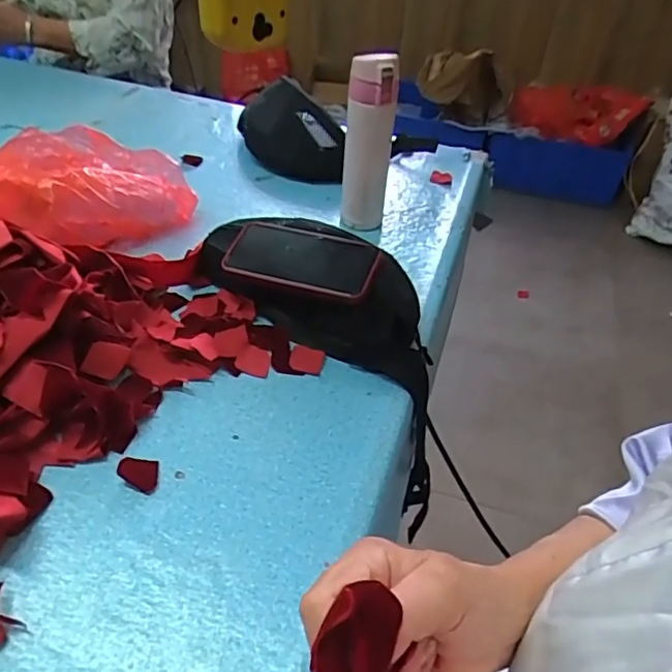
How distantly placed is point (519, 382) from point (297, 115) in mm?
970

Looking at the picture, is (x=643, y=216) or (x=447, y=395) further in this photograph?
(x=643, y=216)

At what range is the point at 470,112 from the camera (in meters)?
2.42

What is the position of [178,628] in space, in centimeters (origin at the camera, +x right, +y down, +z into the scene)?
(-11.0, 20.4, 40.1)

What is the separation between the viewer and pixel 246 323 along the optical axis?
61.5cm

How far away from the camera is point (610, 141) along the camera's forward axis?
218.3cm

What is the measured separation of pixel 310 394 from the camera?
564 millimetres

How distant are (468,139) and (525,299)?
730mm

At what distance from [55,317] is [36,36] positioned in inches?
37.32

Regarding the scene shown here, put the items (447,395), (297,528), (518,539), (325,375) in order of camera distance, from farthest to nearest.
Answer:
1. (447,395)
2. (518,539)
3. (325,375)
4. (297,528)

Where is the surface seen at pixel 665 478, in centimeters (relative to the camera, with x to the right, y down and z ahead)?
(18.2, 7.9, 31.8)

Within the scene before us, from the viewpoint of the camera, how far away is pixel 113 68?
4.160 feet

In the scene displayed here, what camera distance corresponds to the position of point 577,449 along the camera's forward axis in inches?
53.33

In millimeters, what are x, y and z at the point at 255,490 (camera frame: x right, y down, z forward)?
(-68, 131, 487)

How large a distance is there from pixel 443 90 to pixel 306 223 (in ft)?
6.09

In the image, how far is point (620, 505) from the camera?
14.98 inches

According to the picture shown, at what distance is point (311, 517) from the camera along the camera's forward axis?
1.547 ft

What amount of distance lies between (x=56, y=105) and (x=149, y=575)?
933 millimetres

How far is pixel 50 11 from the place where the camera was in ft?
4.18

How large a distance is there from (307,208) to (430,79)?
1672 millimetres

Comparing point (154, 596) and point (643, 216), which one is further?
point (643, 216)

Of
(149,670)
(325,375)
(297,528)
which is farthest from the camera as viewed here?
(325,375)

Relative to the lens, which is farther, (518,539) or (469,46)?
(469,46)
